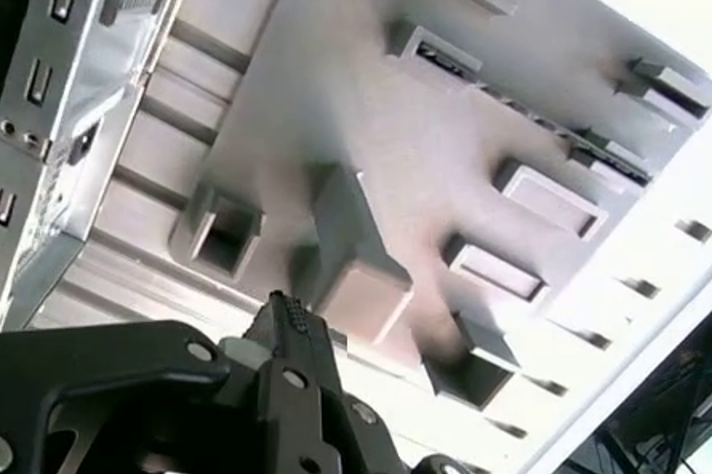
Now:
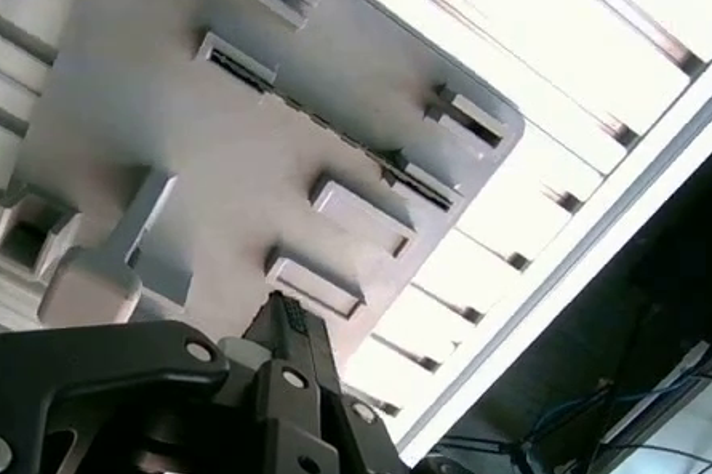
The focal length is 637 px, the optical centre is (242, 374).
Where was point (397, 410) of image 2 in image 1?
[565, 390]
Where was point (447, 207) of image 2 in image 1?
[645, 182]
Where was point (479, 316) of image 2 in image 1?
[654, 290]
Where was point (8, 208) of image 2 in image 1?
[211, 215]
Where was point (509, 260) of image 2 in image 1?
[689, 230]
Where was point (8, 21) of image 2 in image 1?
[204, 33]
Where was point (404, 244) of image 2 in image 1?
[591, 222]
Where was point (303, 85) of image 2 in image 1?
[499, 71]
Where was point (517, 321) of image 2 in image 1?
[695, 292]
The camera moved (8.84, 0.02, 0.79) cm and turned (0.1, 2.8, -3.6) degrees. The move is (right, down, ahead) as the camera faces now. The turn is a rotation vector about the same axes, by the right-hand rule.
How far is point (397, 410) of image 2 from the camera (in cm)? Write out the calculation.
Same point in image 1: (565, 390)
Lens distortion: small
Corrected for the turn = (565, 390) rotated by (-0.1, -2.8, 3.6) degrees = (525, 410)
Parallax in x = 525 - 397 = 128 px
Pixels from centre = 525 - 242 = 283 px
Depth = (focal length * move right - pixels from centre * move ahead) / parallax = (637 * 8.84 - 283 * 0.79) / 128 = (5631.08 - 223.57) / 128 = 5407.51 / 128 = 42.2 cm
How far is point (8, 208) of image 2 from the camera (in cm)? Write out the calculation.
Same point in image 1: (211, 215)
Lens distortion: small
Corrected for the turn = (211, 215) rotated by (-0.1, -2.8, 3.6) degrees = (190, 213)
Parallax in x = 190 - 8 = 182 px
Pixels from centre = 190 - 242 = -52 px
Depth = (focal length * move right - pixels from centre * move ahead) / parallax = (637 * 8.84 - (-52) * 0.79) / 182 = (5631.08 - (-41.08)) / 182 = 5672.16 / 182 = 31.2 cm
